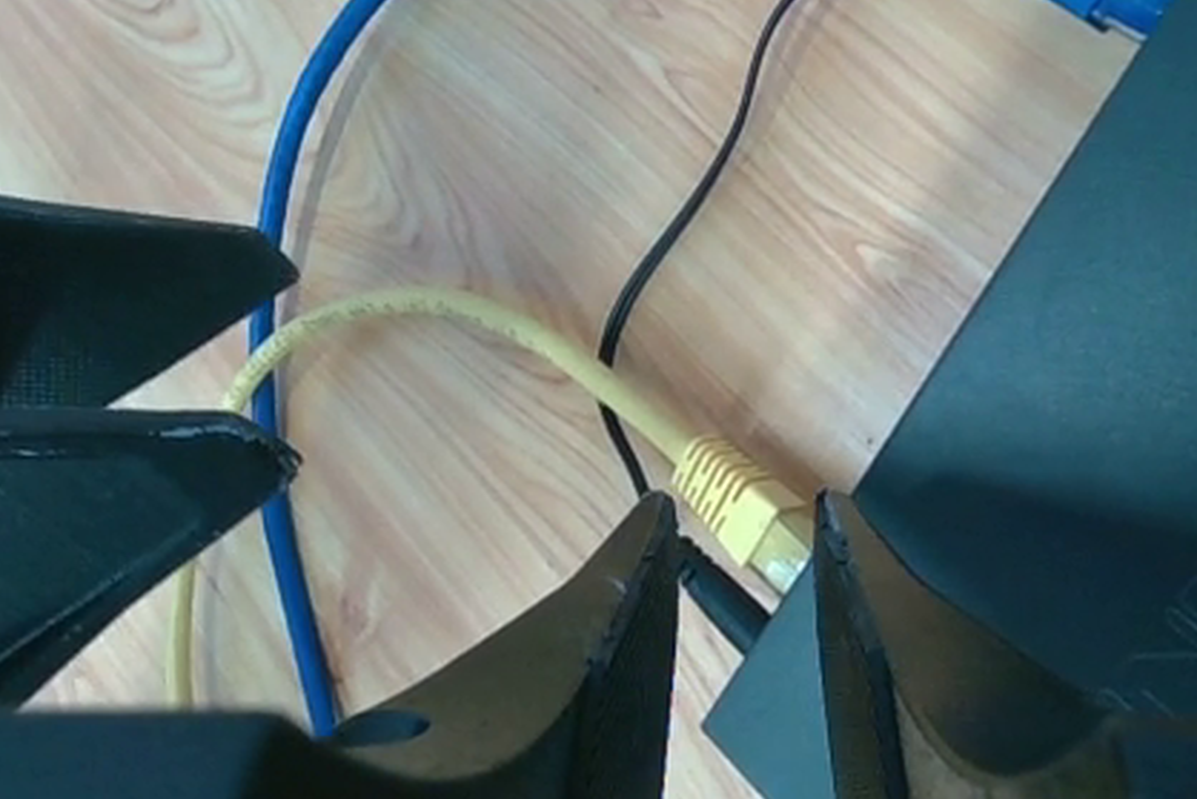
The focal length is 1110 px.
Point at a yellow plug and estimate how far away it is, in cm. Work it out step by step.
Location: (757, 519)
Edge pixels: (719, 541), (770, 476)
Apparent size = √((770 - 719)² + (541 - 476)²) = 83 px
Real size ≈ 1.4 cm
Depth = focal length × real size / apparent size = 1110 × 1.4 / 83 = 18.7 cm
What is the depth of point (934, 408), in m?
0.158
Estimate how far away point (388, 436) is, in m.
0.264
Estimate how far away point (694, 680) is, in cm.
21.5
